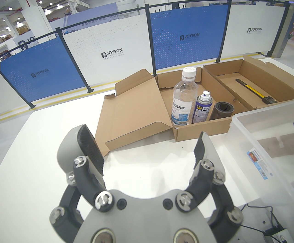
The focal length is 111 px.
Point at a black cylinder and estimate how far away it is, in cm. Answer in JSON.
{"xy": [221, 110], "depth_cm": 29.7}
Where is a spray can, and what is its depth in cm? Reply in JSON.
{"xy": [202, 107], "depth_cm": 30.4}
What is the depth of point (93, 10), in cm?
188.0
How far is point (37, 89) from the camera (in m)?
2.246
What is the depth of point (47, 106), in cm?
227.2
